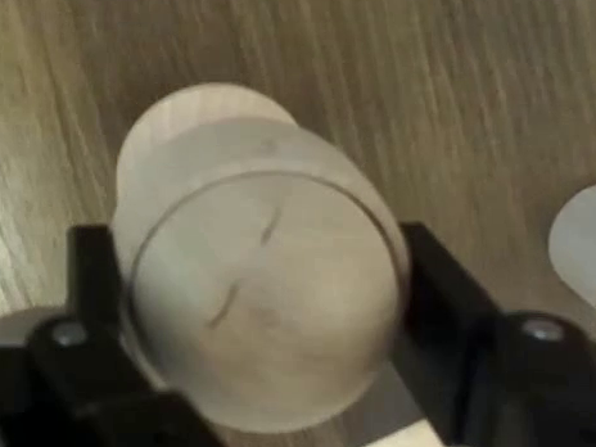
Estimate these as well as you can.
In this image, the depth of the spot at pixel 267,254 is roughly 14.7 cm.
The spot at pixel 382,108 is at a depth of 23.0 cm.
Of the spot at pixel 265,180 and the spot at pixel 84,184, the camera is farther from the spot at pixel 84,184.
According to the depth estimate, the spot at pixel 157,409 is 10.0 cm from the camera.
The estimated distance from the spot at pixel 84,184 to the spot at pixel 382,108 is 7.3 cm.
